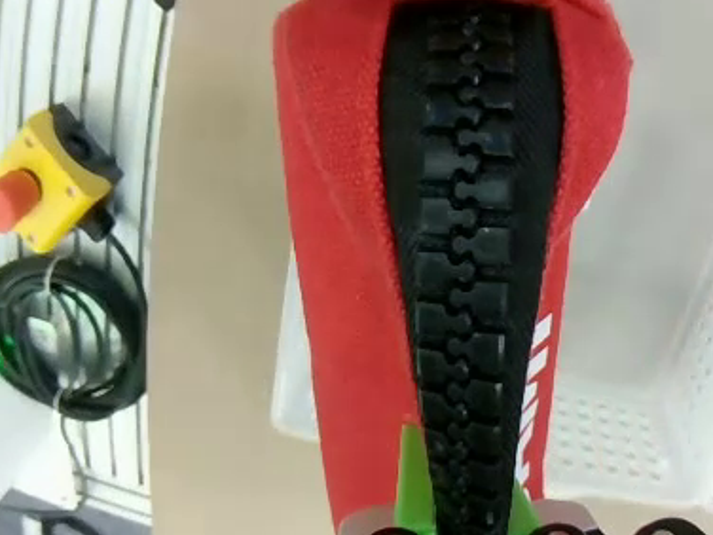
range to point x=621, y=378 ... 35.6 centimeters
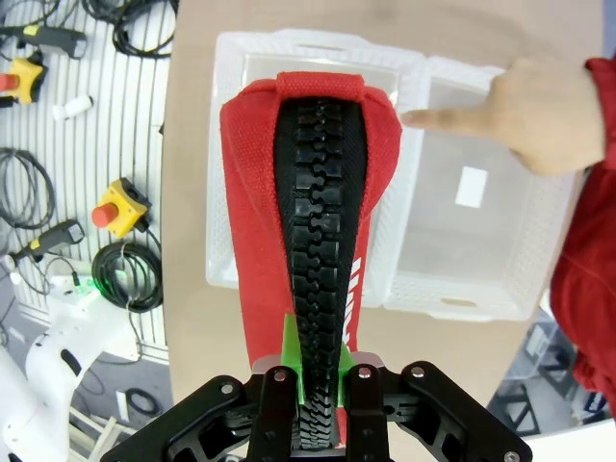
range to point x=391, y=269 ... 38.4 centimeters
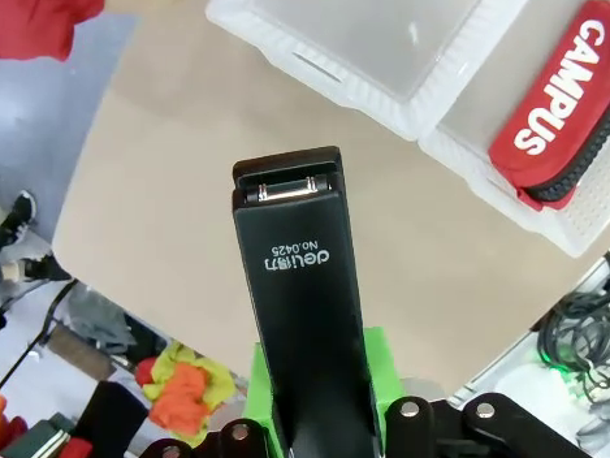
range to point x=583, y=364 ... 68.7 centimeters
